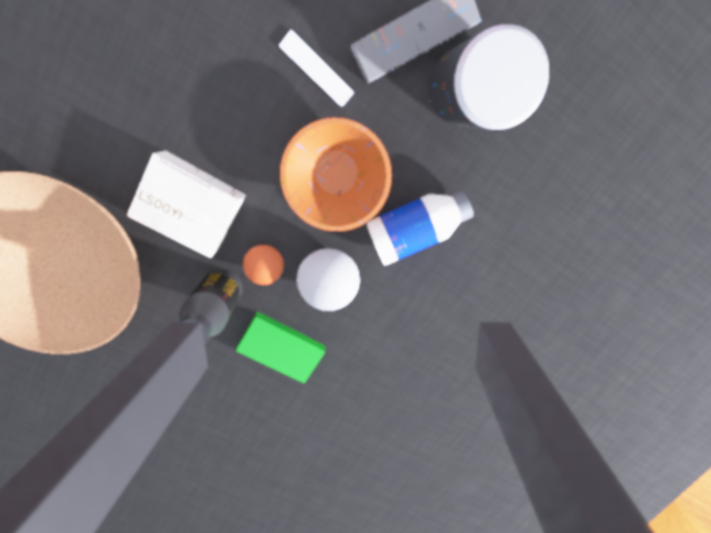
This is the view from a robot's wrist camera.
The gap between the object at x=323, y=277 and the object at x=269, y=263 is 0.7 inches.
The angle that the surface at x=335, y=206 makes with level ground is 49°.
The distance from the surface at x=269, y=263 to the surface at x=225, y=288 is 2.1 inches.
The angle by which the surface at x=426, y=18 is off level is 0°.
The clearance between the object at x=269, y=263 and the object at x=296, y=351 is 1.8 inches.
